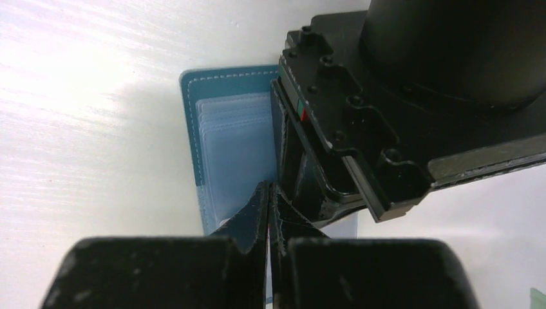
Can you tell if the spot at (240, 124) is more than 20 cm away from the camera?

No

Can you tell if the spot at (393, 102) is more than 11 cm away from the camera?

No

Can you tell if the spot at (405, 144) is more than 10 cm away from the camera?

No

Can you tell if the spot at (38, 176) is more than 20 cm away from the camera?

No

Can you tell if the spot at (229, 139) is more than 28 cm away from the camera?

No

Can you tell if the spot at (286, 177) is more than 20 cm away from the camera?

No

